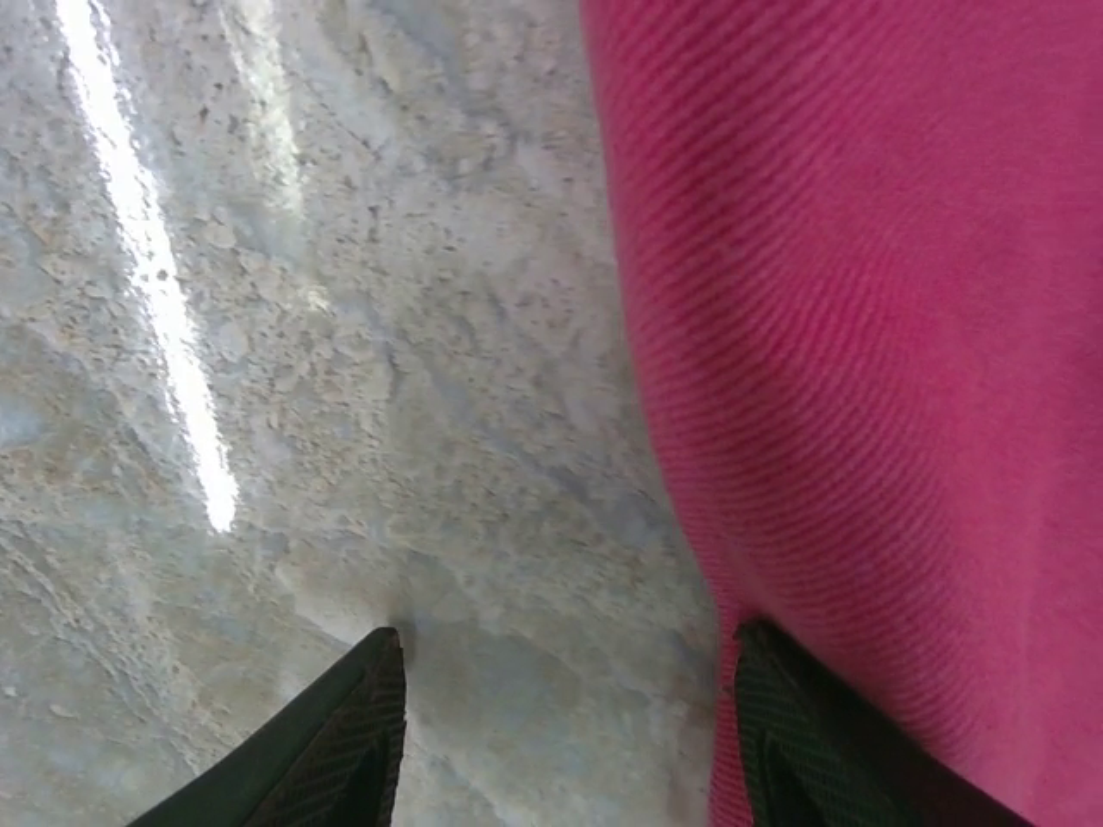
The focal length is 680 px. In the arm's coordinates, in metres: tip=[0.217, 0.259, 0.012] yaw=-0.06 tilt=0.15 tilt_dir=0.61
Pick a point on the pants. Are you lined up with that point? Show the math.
Pants: at (879, 343)
Where the gripper would land: (566, 632)
Gap right in the picture ~ 0.032 m
Gap up in the picture ~ 0.047 m
Picture right, in the arm's axes = (cos(yaw), sin(yaw)) = (cos(-0.06), sin(-0.06)) = (0.998, -0.060)
Picture up, in the arm's axes = (-sin(yaw), cos(yaw)) = (0.060, 0.998)
Move = gap right * picture right + gap up * picture up = 0.032 * (0.998, -0.060) + 0.047 * (0.060, 0.998) = (0.035, 0.045) m
Goal = tip + move = (0.217, 0.259) + (0.035, 0.045) = (0.252, 0.304) m
Length of the move = sqrt(0.035**2 + 0.045**2) = 0.057 m
Lined up (within 0.02 m)? 0.057 >= 0.02, so no
